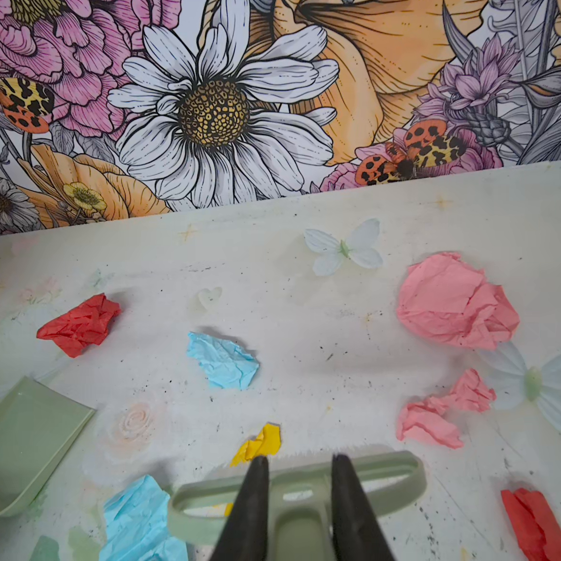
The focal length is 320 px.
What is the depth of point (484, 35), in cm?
35.0
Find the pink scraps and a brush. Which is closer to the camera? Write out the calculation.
Pink scraps: pixel (455, 303), depth: about 31.5 cm
Brush: pixel (301, 520), depth: about 6.9 cm
Comparison: 6.9 < 31.5
Answer: brush
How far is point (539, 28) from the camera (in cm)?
34.4
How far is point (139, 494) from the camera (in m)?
0.287
